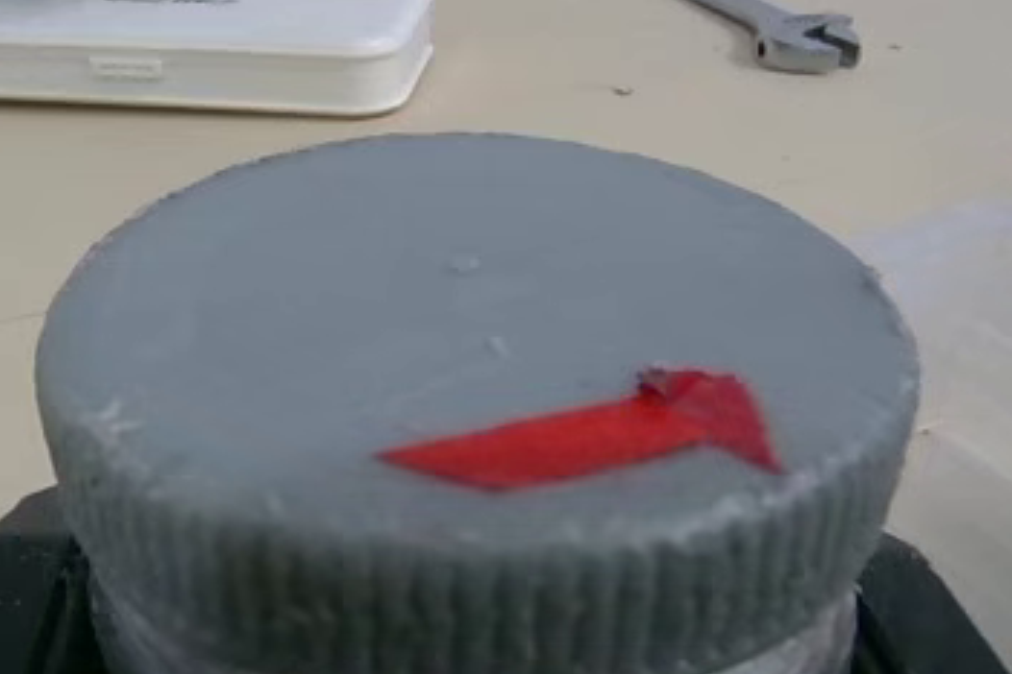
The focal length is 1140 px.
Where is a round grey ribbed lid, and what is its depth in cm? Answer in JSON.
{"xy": [315, 312], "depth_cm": 6.4}
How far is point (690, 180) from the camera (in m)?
0.077
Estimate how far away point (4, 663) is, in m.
0.067
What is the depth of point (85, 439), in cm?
5.9
